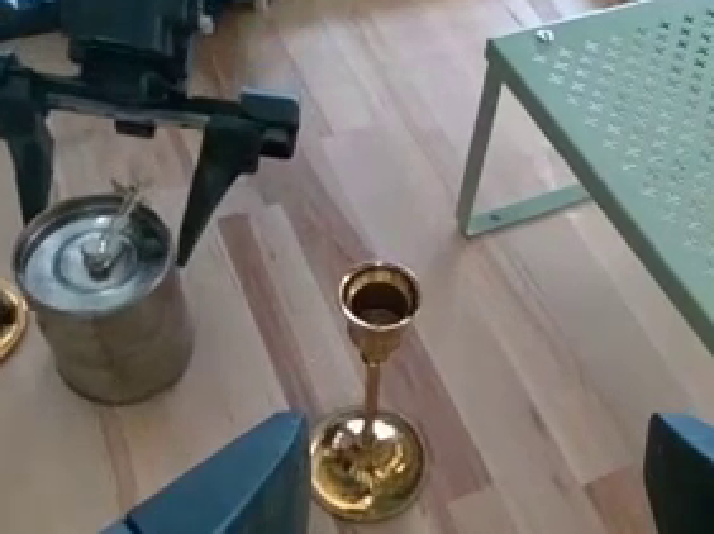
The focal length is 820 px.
Operator: Check the length of the silver tin holder.
Options: 11.3 centimetres | 16.4 centimetres | 7.7 centimetres
Robot: 11.3 centimetres
Operator: how wide would u say the silver tin holder is
Options: 11.5 centimetres | 7.1 centimetres
Robot: 7.1 centimetres
Operator: What's the range from the camera to the silver tin holder?
Options: 107.6 centimetres | 64.7 centimetres | 38.9 centimetres
Robot: 38.9 centimetres
